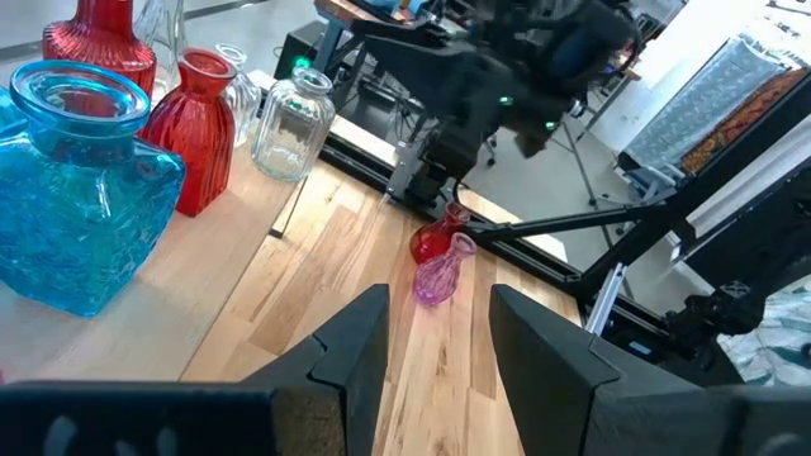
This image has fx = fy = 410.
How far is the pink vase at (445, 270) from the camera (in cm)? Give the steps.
True size ≈ 11.3 cm
Edge pixels: (417, 299), (473, 242)
Apparent size = √((473 - 417)² + (299 - 242)²) = 80 px
Distance = focal length · true size / apparent size = 410 · 11.3 / 80 = 57.9 cm
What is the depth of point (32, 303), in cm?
21.8
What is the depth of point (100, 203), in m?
0.18
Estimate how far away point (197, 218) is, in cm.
31.1
